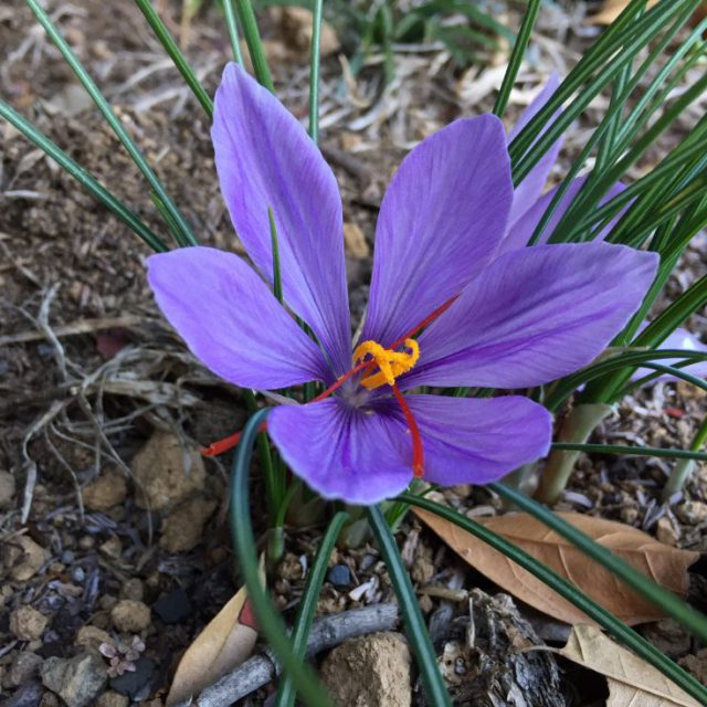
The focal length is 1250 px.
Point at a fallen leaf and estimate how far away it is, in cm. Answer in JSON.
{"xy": [571, 563], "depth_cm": 21.9}
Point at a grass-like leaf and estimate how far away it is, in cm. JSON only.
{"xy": [409, 610], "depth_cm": 16.8}
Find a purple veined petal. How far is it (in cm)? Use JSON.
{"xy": [293, 199], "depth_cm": 19.0}
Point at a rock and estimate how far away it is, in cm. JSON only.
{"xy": [167, 472], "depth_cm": 23.2}
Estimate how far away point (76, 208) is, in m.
0.271
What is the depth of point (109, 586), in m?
0.220
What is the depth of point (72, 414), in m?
0.240
